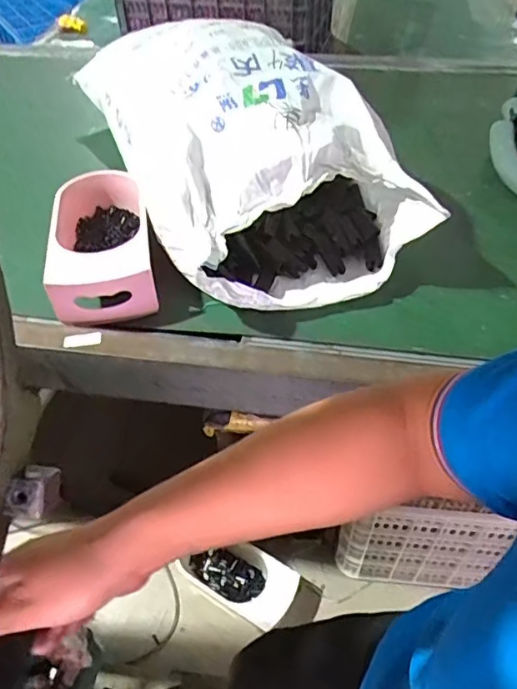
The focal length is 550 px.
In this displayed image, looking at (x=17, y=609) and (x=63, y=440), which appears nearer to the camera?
(x=17, y=609)

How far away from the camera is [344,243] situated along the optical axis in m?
0.922

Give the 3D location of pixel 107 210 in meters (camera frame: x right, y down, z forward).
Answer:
(-0.273, -0.242, 0.993)

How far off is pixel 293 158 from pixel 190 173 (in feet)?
0.470

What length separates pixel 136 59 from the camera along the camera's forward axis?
1036 millimetres

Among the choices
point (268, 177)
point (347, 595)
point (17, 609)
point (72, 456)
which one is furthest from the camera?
point (72, 456)

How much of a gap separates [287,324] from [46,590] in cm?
56.2

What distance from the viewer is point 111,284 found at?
77.4 cm

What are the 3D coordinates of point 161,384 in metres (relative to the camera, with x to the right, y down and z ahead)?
(-0.141, 0.059, 0.798)

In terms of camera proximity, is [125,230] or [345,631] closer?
[345,631]

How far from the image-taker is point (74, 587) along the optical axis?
31.7cm

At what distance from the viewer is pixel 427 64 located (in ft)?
6.684

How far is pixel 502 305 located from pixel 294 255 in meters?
0.338

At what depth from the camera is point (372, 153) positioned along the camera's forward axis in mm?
825

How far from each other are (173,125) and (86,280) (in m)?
0.259

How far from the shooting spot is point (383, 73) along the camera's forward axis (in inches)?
77.09

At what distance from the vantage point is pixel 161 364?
0.760 m

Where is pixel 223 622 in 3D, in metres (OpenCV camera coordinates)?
(-0.079, 0.632, 1.250)

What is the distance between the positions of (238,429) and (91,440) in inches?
23.44

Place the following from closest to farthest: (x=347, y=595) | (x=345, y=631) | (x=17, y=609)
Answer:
(x=17, y=609)
(x=345, y=631)
(x=347, y=595)

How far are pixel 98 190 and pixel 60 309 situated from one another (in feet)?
0.952

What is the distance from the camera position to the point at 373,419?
35.9 cm

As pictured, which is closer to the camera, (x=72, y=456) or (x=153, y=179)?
(x=153, y=179)
